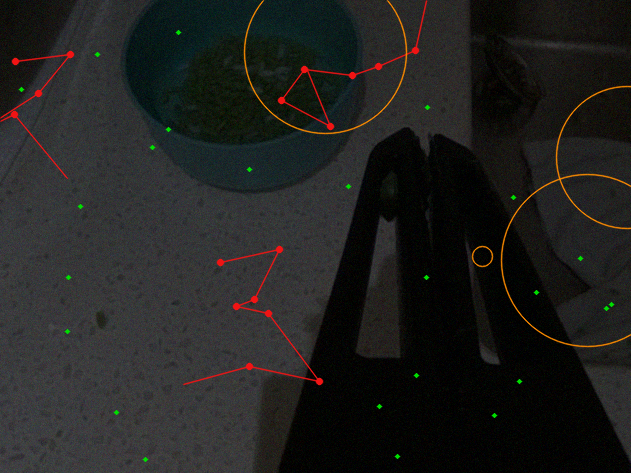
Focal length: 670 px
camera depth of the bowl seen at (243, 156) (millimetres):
295
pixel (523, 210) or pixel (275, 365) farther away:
pixel (523, 210)
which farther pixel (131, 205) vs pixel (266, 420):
pixel (131, 205)
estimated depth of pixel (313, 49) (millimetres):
365
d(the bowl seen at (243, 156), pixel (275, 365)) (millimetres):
93
